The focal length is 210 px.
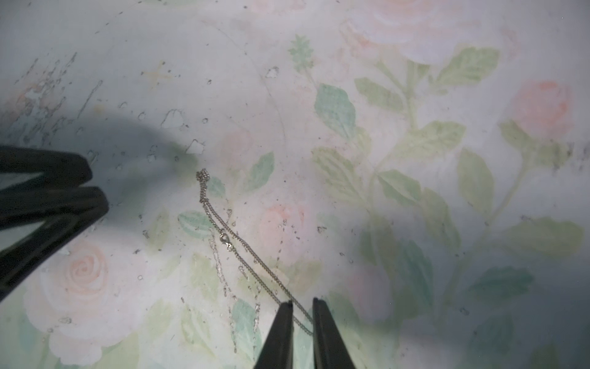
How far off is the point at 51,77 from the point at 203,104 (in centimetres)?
17.5

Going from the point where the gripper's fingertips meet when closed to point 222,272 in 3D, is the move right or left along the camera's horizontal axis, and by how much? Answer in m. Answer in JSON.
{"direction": "left", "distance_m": 0.061}

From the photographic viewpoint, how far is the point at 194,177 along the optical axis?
18.2 centimetres

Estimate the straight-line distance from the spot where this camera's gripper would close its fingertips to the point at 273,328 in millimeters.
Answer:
22

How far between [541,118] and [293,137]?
0.193 metres

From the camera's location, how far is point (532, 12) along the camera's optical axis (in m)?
0.174

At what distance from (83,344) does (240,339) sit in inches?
5.22

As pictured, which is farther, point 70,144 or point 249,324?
point 70,144

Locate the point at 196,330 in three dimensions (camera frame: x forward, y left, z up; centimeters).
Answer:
(16.1, 7.9, -10.1)

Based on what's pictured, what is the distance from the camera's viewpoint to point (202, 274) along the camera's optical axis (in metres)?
0.167

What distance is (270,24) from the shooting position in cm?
19.9

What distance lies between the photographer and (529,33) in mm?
171

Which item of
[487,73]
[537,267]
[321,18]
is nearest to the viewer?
[537,267]

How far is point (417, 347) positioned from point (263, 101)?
21.5 cm

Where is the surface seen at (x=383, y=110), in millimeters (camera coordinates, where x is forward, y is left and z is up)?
(173, -72, 63)

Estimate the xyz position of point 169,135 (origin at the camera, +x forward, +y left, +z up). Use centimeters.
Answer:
(19.1, 11.8, 4.8)

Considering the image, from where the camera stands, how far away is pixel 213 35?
0.670 ft

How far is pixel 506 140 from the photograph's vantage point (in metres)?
0.159

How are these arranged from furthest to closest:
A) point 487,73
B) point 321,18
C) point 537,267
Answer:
point 321,18 → point 487,73 → point 537,267

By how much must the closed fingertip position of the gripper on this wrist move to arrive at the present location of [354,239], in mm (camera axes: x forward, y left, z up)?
(64, -43, 16)

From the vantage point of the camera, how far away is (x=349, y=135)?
173 millimetres

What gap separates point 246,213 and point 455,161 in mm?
170

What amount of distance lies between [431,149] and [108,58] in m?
0.319

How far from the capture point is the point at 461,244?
15.1cm

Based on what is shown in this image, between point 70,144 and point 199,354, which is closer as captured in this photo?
point 199,354

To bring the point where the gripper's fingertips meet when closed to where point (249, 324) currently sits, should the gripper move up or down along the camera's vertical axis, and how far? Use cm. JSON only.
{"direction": "down", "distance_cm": 4.4}
